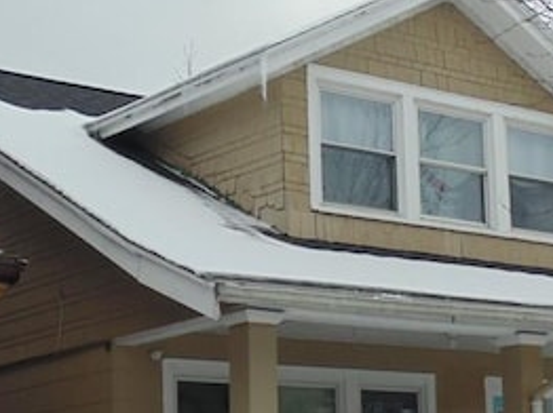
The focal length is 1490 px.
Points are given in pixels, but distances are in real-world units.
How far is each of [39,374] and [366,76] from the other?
3951mm

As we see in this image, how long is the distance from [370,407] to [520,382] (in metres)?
1.96

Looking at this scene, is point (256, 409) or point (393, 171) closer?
point (256, 409)

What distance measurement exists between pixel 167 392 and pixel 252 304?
240cm

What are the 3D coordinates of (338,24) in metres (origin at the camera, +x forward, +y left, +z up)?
(12.86, -0.54, 1.56)

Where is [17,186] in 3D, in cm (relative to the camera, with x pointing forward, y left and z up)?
(1242, 212, 16)

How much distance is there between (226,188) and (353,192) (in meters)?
1.11

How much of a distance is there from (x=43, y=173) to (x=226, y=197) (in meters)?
1.72

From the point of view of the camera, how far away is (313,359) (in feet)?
44.7

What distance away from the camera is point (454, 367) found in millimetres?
14639

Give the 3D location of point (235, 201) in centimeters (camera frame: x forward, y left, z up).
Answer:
(1299, 36, 4)

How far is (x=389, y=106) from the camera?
13.6 m

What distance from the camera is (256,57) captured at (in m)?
12.4

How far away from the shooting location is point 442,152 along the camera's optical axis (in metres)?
13.9

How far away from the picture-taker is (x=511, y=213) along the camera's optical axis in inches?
556

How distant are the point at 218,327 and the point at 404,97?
129 inches

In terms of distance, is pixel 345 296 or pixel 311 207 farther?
pixel 311 207

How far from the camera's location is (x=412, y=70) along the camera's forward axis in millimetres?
13730

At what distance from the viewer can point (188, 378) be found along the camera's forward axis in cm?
1278

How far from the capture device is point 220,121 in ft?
43.6
